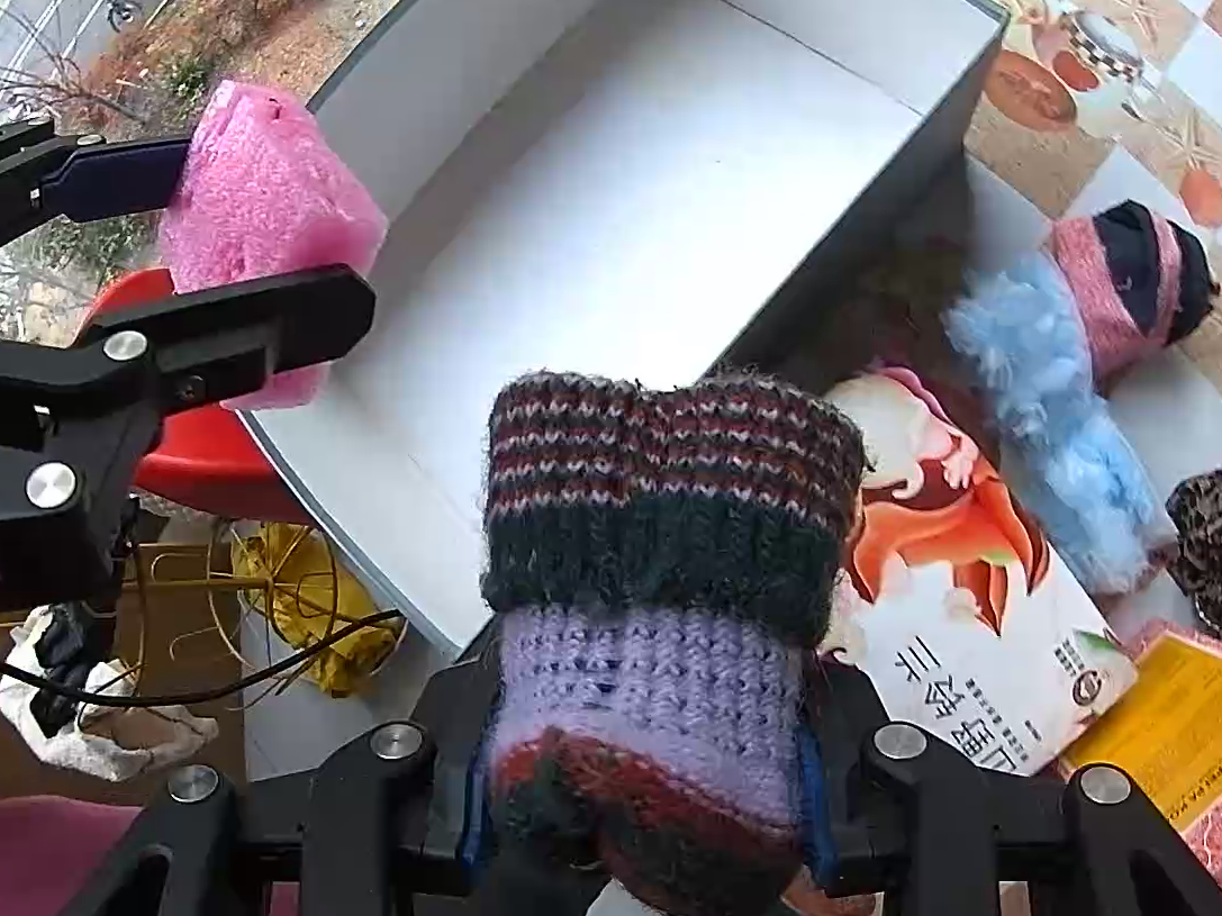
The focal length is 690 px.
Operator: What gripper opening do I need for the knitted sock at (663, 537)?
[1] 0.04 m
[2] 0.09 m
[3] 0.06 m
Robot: [1]
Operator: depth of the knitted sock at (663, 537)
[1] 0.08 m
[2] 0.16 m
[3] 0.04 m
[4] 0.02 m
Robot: [1]
